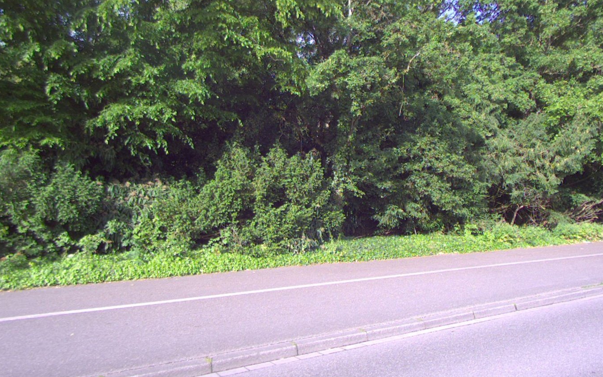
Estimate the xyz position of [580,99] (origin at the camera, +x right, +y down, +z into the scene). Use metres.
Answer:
(10.57, -3.23, 17.07)

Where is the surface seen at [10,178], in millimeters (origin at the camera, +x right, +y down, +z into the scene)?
(-5338, -183, 7835)

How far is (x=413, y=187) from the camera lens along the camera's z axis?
1445cm

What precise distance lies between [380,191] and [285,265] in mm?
6210

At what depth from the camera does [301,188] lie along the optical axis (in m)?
10.7

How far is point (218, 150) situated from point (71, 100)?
136 inches

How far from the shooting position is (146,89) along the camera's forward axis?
31.2 ft

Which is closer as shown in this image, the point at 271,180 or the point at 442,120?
the point at 271,180

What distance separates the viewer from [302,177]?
11.7 m

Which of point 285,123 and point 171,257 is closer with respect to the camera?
point 171,257

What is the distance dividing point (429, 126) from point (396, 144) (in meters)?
1.23

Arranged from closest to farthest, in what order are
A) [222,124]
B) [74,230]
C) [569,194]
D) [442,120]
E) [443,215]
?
[74,230] → [222,124] → [442,120] → [443,215] → [569,194]

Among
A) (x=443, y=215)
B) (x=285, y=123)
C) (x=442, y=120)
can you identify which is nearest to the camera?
(x=285, y=123)

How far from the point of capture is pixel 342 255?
1062cm

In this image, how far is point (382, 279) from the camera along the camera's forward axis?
8.64 m

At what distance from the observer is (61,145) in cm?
939

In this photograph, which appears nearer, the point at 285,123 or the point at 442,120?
the point at 285,123

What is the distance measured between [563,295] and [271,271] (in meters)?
5.42

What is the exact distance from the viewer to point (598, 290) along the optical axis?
828 cm

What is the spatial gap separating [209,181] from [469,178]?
29.9ft

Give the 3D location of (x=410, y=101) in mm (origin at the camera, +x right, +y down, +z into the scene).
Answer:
(3226, -2483, 13232)

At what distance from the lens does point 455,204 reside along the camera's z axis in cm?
1431

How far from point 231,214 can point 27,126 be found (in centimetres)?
446
